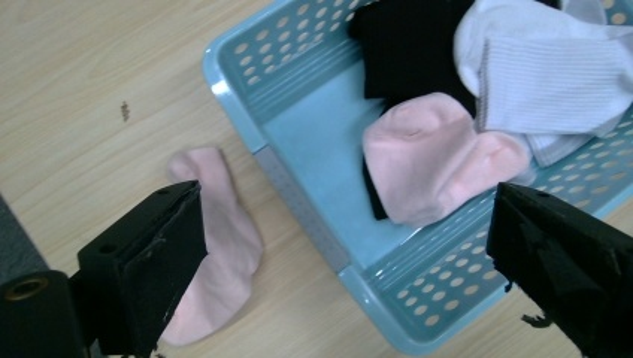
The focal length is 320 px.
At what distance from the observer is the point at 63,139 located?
25.1 centimetres

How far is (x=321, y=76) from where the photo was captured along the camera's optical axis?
0.265 meters

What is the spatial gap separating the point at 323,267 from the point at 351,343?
0.064 m

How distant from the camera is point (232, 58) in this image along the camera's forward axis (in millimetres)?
197

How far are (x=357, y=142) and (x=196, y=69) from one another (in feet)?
0.472

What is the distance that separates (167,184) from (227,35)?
131mm

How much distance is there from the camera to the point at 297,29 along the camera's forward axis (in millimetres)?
215

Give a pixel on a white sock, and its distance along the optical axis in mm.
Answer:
(547, 76), 244 mm

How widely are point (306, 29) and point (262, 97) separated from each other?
0.065 meters

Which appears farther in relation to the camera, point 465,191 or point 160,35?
point 160,35

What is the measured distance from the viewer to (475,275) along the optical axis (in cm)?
20.4

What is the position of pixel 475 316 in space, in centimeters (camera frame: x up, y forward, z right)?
(-7.8, 18.0, 9.0)

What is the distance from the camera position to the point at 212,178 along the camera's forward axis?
25.2 centimetres

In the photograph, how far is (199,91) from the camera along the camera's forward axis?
261 mm

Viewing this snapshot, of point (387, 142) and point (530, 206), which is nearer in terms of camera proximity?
point (530, 206)

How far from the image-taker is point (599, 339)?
0.206 ft

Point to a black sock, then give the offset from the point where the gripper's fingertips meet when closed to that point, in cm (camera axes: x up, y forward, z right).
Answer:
(406, 49), offset (10.2, 12.7, 5.8)

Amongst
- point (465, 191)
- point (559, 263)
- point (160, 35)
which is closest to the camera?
point (559, 263)

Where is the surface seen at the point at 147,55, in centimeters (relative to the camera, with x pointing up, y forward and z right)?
(9.9, 25.9, -13.6)
